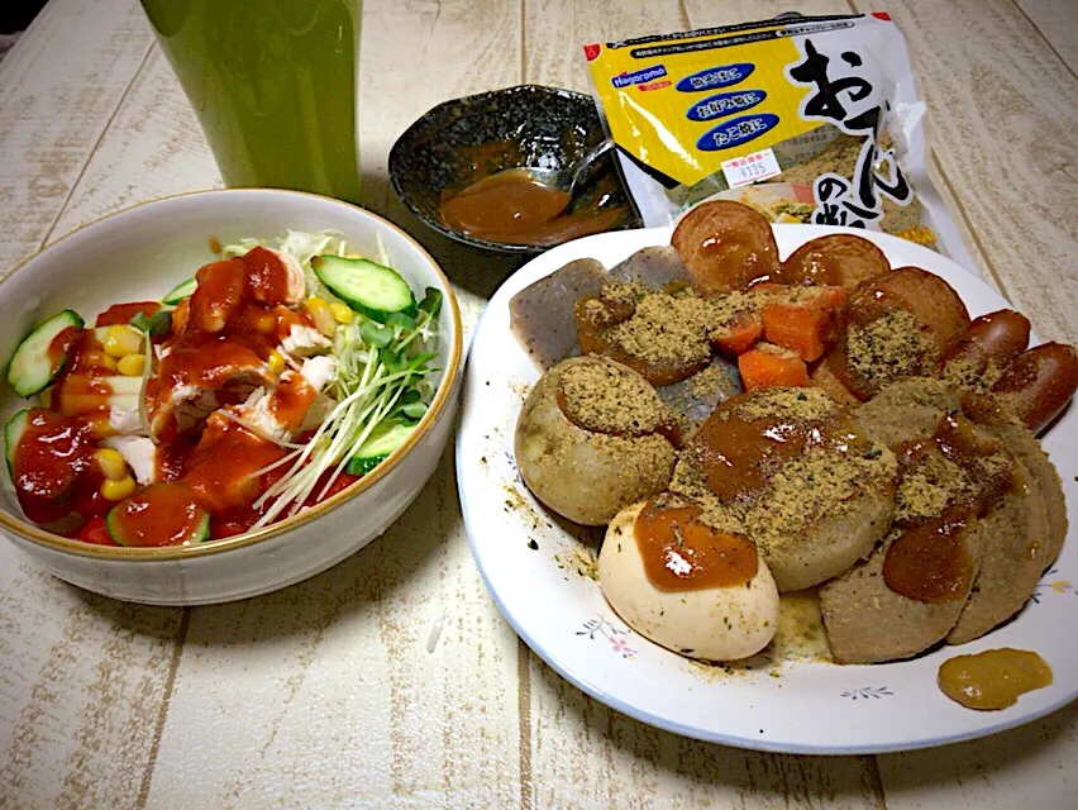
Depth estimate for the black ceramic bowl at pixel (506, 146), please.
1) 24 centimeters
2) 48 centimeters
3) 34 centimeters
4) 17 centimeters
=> 2
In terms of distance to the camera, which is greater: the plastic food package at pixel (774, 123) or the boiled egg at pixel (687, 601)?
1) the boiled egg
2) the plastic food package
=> 2
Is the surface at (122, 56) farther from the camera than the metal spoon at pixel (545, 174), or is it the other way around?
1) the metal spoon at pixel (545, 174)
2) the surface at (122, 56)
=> 2
